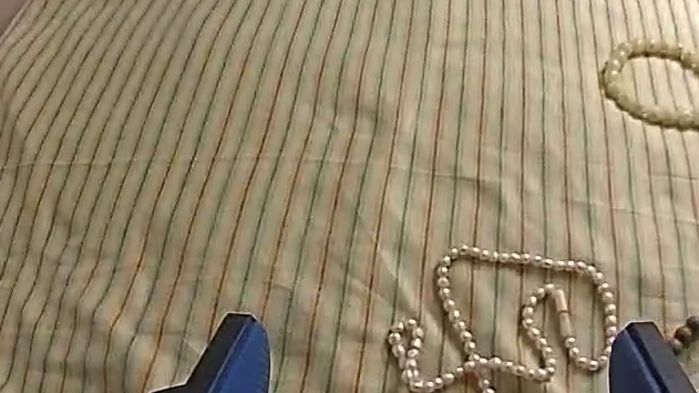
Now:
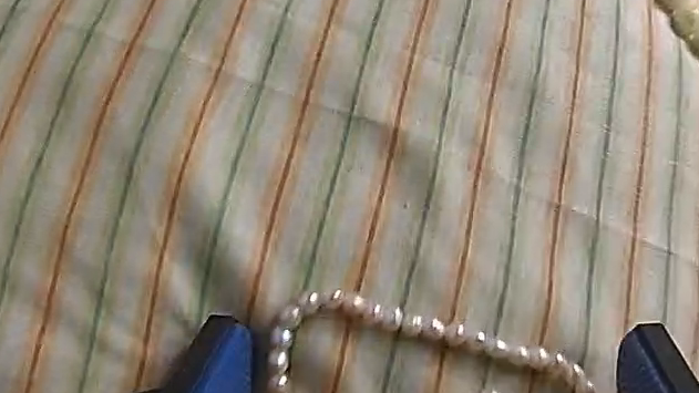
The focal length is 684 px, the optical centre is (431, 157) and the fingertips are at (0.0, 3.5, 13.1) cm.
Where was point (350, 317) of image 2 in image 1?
[473, 257]
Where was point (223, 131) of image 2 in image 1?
[397, 191]
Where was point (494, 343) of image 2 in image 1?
[545, 261]
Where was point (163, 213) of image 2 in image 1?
[374, 228]
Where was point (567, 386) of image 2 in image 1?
[588, 277]
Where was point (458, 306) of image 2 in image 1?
[524, 248]
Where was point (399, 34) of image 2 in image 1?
[471, 138]
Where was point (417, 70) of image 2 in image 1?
[483, 153]
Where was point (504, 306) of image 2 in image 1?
[547, 246]
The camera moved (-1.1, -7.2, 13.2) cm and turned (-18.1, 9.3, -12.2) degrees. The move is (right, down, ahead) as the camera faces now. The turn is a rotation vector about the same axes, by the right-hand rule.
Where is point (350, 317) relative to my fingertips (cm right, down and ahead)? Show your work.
Match in image 1: (473, 257)
Lens distortion: small
Without the rotation = (473, 257) rotated by (18.1, -9.3, 12.2) degrees = (363, 35)
Disparity in y = 35 - 317 = -282 px
Pixels from centre = 35 - 157 = -122 px
Depth = (focal length · move down - pixels from centre · move ahead) / disparity = (684 · (-7.2) - (-122) · 13.2) / (-282) = (-4924.8 - (-1610.4)) / (-282) = -3314.4 / (-282) = 11.8 cm
Right of the camera = (x - centre x) · depth / focal length = (350 - 431) · 11.8 / 684 = -1.4 cm
Down from the camera = (y - centre y) · depth / focal length = (317 - 157) · 11.8 / 684 = 2.8 cm
Offset = (right, down, depth) - fingertips = (-1.4, 2.8, 11.8) - (0.0, 3.5, 13.1) = (-1.4, -0.7, -1.3) cm
Would closing now pinch that exact spot? yes
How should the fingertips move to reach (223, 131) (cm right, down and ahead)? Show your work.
Match in image 1: (397, 191)
Lens distortion: small
Without the rotation = (397, 191) rotated by (18.1, -9.3, 12.2) degrees = (297, -51)
Disparity in y = -51 - 131 = -182 px
Pixels from centre = -51 - 157 = -208 px
Depth = (focal length · move down - pixels from centre · move ahead) / disparity = (684 · (-7.2) - (-208) · 13.2) / (-182) = (-4924.8 - (-2745.6)) / (-182) = -2179.2 / (-182) = 12.0 cm
Right of the camera = (x - centre x) · depth / focal length = (223 - 431) · 12.0 / 684 = -3.6 cm
Down from the camera = (y - centre y) · depth / focal length = (131 - 157) · 12.0 / 684 = -0.5 cm
Offset = (right, down, depth) - fingertips = (-3.6, -0.5, 12.0) - (0.0, 3.5, 13.1) = (-3.6, -4.0, -1.1) cm
Would closing now pinch that exact spot? no
